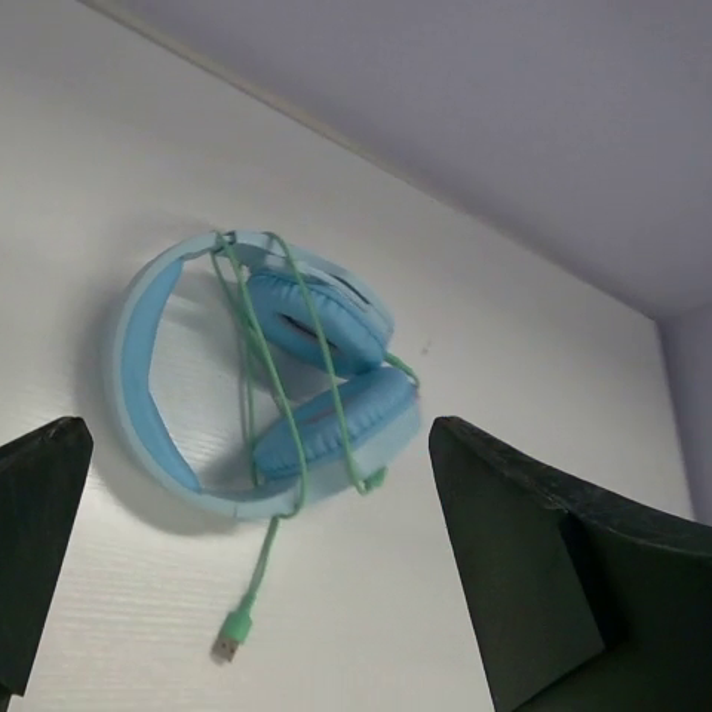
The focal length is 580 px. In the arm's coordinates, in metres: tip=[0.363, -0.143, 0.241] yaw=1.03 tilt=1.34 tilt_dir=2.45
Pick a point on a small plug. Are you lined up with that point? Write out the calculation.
Small plug: at (230, 648)
Where the gripper would land if lowered vertically: (60, 530)
Error right in the picture ≈ 0.112 m
Error up in the picture ≈ -0.066 m
Picture right, in the arm's axes = (cos(yaw), sin(yaw)) = (cos(1.03), sin(1.03)) = (0.515, 0.857)
Picture up, in the arm's axes = (-sin(yaw), cos(yaw)) = (-0.857, 0.515)
Move = error right × picture right + error up × picture up = 0.112 × (0.515, 0.857) + (-0.066) × (-0.857, 0.515) = (0.114, 0.062) m
Goal = tip + move = (0.363, -0.143) + (0.114, 0.062) = (0.477, -0.081) m
Distance to move = √(0.114² + 0.062²) = 0.130 m
Lined up (within 0.02 m)? 0.130 ≥ 0.02, so no
